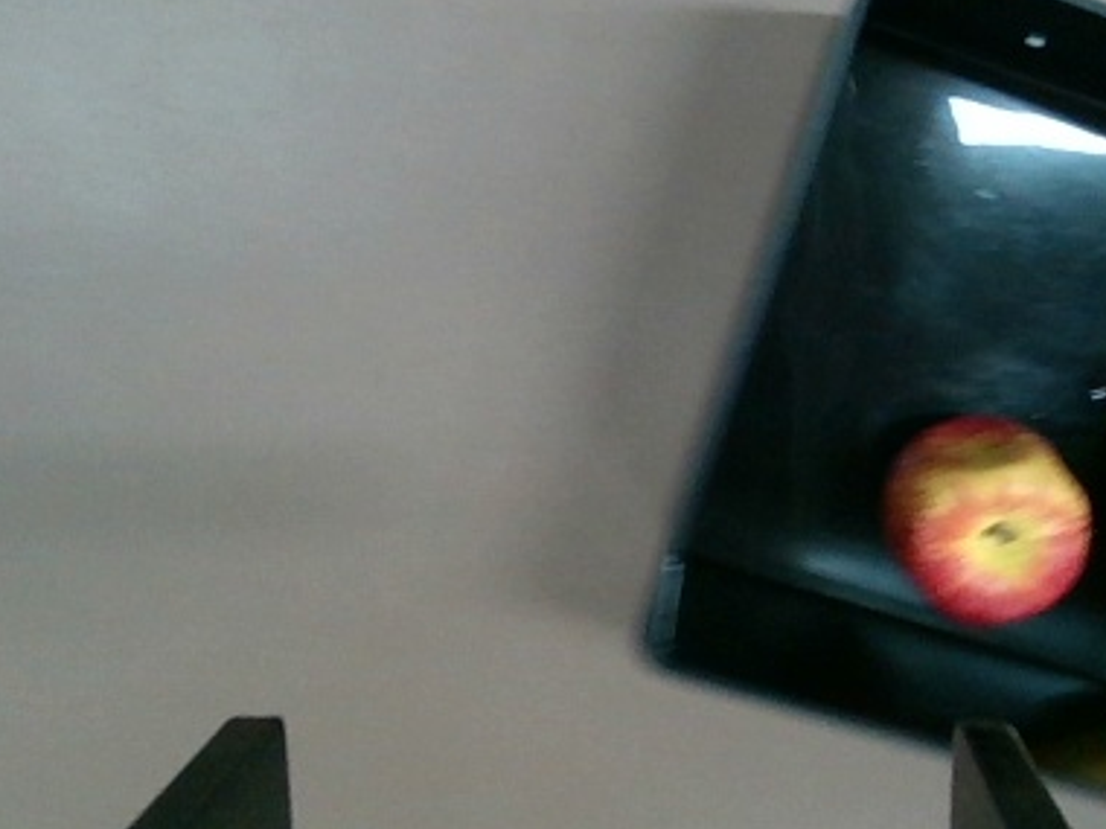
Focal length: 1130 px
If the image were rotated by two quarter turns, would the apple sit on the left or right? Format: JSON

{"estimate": "left"}

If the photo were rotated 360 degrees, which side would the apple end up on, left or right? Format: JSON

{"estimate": "right"}

